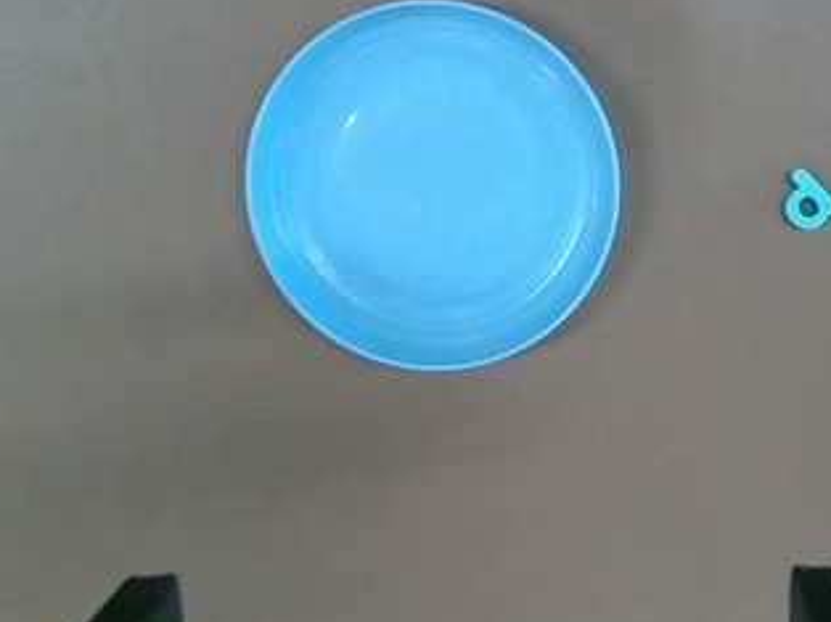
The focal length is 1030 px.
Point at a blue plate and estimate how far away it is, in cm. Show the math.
Position in the image: (432, 152)
Endpoints: (247, 185), (620, 185)
Apparent size = 620 - 247 = 373 px
Physical size: about 19.6 cm
Distance from the camera = focal length * physical size / apparent size = 1030 * 19.6 / 373 = 54.1 cm
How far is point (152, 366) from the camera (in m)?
0.581
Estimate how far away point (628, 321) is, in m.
0.574
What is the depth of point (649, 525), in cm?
59.2
